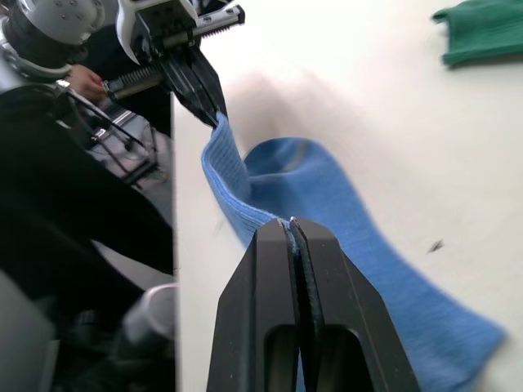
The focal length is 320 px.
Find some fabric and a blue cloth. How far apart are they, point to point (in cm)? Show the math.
Fabric: pixel (485, 28), depth ≈ 21.6 cm
Blue cloth: pixel (289, 177), depth ≈ 22.2 cm
Difference in the image plane ≈ 17.0 cm
Depth difference = 22.2 − 21.6 = 0.6 cm
Distance = √(difference in the image plane² + depth difference²) = √(17.0² + 0.6²) = 17.0 cm
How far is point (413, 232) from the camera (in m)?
0.167
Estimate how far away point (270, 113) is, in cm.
30.2
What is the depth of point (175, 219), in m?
0.285
